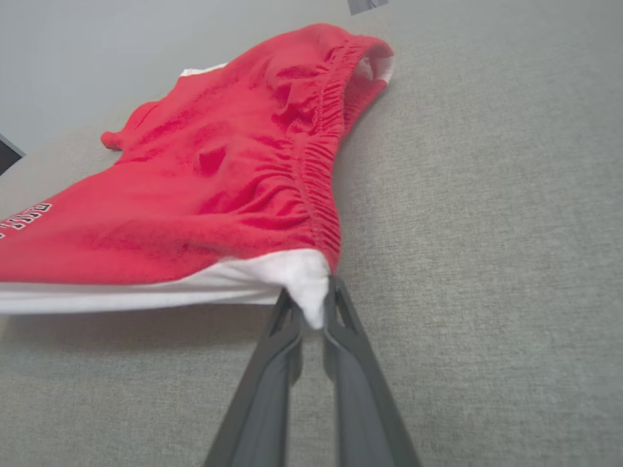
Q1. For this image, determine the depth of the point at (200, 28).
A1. About 63.6 centimetres.

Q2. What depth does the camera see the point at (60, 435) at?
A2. About 16.7 centimetres.

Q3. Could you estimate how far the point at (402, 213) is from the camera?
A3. About 16.9 centimetres.

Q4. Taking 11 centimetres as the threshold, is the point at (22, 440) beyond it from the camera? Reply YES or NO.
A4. YES.

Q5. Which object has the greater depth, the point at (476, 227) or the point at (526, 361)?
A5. The point at (476, 227).

